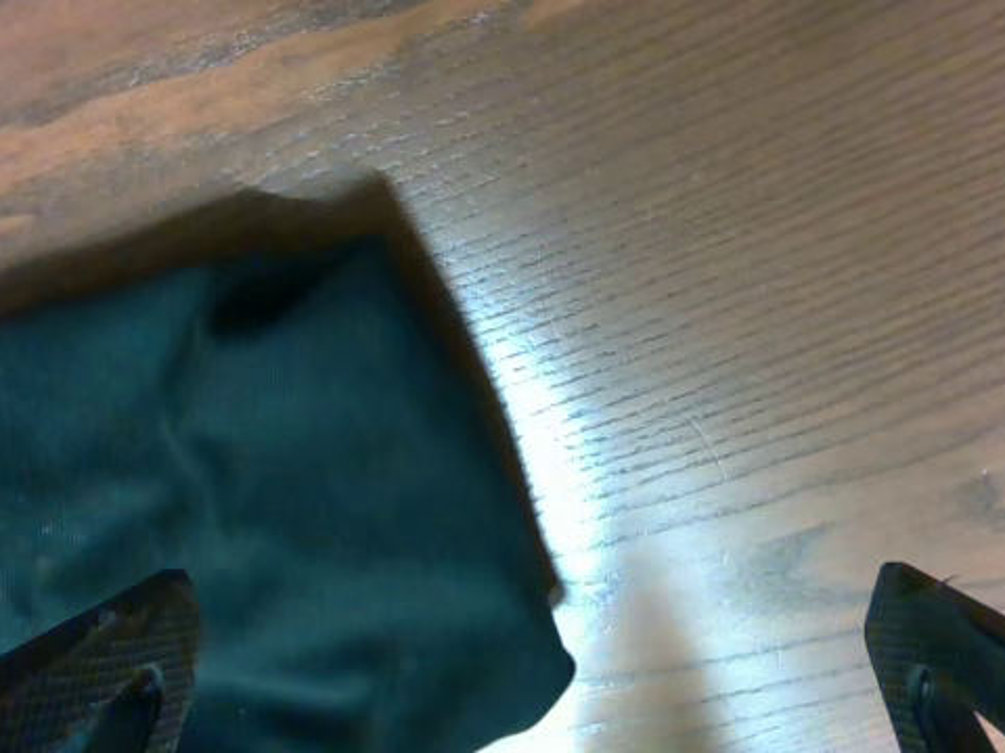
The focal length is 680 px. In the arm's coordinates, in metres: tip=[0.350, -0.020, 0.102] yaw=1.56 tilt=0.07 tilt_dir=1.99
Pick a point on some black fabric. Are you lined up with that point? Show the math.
Black fabric: pixel (214, 421)
Spot straight below the gripper: (504, 342)
Gap right in the picture ~ -0.087 m
Gap up in the picture ~ -0.023 m
Picture right, in the arm's axes = (cos(yaw), sin(yaw)) = (cos(1.56), sin(1.56)) = (0.011, 1.000)
Picture up, in the arm's axes = (-sin(yaw), cos(yaw)) = (-1.000, 0.011)
Move = gap right * picture right + gap up * picture up = -0.087 * (0.011, 1.000) + (-0.023) * (-1.000, 0.011) = (0.022, -0.087) m
Goal = tip + move = (0.350, -0.020) + (0.022, -0.087) = (0.372, -0.107) m
Distance to move = sqrt(0.022**2 + (-0.087)**2) = 0.090 m
Lined up (within 0.02 m)? 0.090 >= 0.02, so no
